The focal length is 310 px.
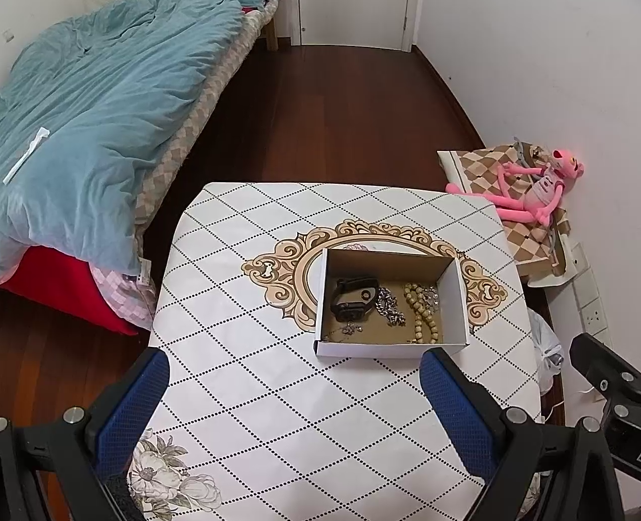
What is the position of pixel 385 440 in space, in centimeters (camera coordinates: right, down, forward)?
(8.4, 21.9, 33.0)

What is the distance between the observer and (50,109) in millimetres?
579

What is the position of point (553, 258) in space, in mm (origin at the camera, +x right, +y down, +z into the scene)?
(707, -5, 742)

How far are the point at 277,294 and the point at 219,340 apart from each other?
0.103 metres

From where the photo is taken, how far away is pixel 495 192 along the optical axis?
2.819 feet

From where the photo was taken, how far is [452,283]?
0.385 metres

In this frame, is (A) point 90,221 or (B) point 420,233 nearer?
(A) point 90,221

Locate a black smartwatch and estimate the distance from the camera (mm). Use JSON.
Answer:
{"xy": [354, 303], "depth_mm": 388}

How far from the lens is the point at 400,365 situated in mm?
381

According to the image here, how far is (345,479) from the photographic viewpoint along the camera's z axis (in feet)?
0.992

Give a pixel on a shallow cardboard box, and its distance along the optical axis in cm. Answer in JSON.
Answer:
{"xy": [389, 350], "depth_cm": 34.3}

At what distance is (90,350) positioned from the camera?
77.3cm

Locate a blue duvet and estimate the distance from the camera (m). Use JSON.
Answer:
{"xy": [73, 119], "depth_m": 0.403}

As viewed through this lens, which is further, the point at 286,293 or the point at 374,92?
the point at 374,92

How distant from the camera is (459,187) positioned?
0.876m

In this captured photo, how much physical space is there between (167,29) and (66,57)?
2.628ft

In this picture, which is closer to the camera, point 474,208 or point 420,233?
point 420,233

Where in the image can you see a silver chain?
(391, 308)

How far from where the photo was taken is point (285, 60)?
180.5 centimetres

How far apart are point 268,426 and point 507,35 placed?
1.473 meters

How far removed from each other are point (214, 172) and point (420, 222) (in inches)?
37.45

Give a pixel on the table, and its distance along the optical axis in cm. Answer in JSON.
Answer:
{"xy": [240, 397], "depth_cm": 35.2}
